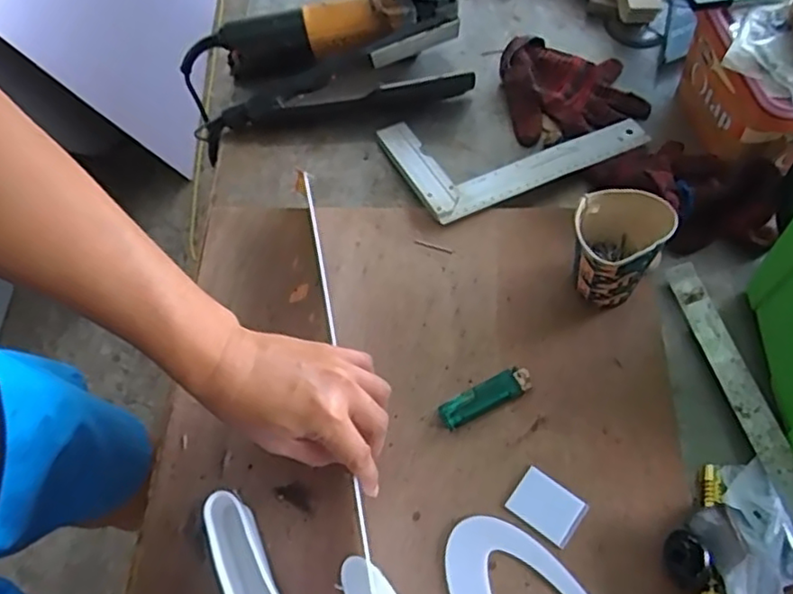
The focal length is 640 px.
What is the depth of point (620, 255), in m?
0.515
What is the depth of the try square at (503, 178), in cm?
67.3
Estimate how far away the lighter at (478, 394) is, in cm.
53.1
